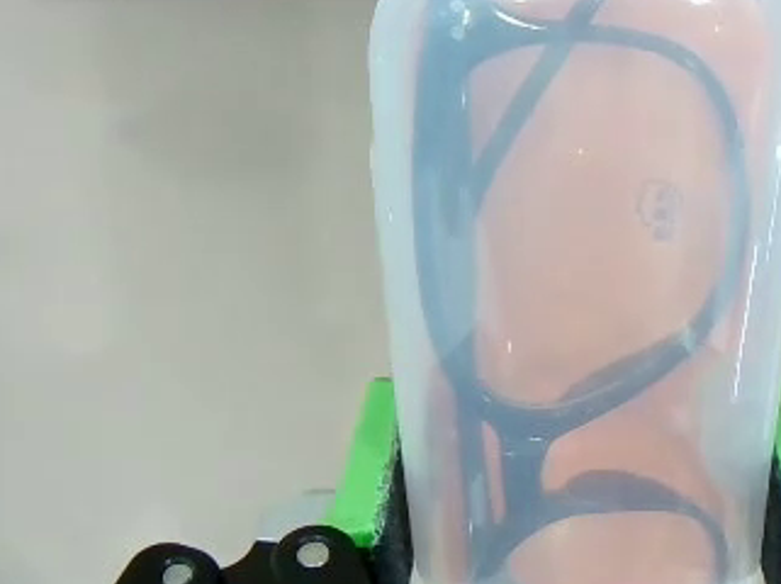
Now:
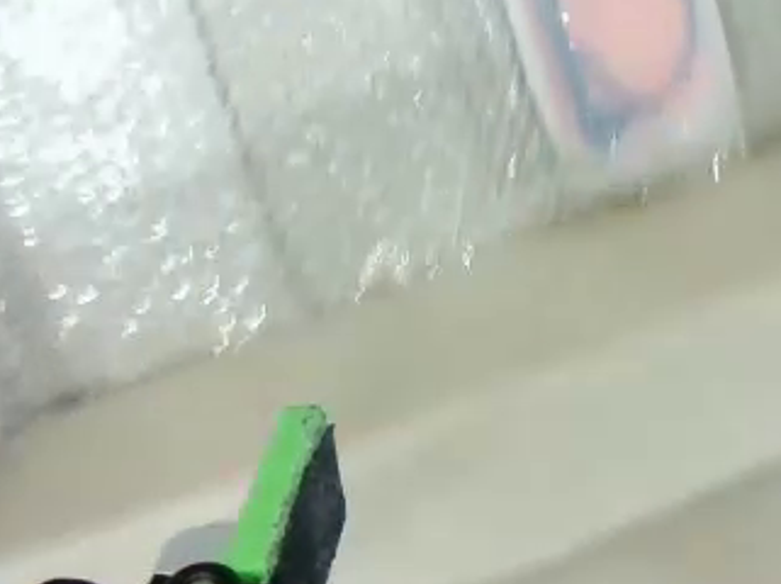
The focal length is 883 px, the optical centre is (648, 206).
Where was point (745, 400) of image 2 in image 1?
out of view
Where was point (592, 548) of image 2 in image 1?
hidden
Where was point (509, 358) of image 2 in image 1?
out of view
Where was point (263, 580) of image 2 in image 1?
on the gripper
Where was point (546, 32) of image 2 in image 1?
out of view
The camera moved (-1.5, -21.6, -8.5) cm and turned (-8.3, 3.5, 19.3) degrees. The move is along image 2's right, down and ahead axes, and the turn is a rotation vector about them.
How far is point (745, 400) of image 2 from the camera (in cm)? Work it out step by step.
In image 1: out of view, so can't triangulate
Depth by eye ≈ 26.9 cm
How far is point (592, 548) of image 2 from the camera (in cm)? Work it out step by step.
In image 1: hidden, so can't triangulate
Depth by eye ≈ 35.5 cm
